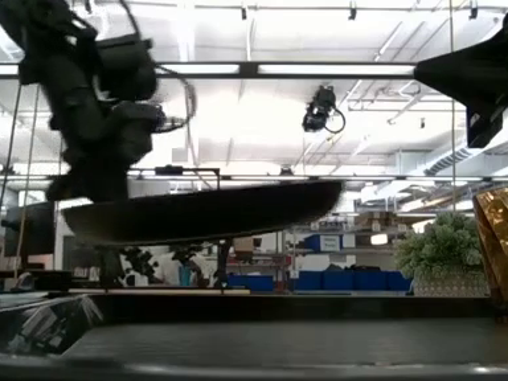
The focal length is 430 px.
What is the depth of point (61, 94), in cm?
47.1
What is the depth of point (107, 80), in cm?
49.6
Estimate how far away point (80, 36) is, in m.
0.474
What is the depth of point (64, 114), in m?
0.470
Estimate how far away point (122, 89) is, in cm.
51.4
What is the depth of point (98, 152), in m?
0.485
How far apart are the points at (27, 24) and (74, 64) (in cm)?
6.0
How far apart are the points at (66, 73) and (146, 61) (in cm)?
9.4
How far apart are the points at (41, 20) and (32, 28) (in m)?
0.013
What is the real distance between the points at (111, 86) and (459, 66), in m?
0.356
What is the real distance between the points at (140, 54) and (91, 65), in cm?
5.9
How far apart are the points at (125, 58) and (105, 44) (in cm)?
3.6
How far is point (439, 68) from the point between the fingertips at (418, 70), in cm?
1.9
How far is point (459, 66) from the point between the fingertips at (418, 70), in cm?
3.4
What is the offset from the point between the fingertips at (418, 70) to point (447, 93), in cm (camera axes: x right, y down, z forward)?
2.7, 2.1, 0.1
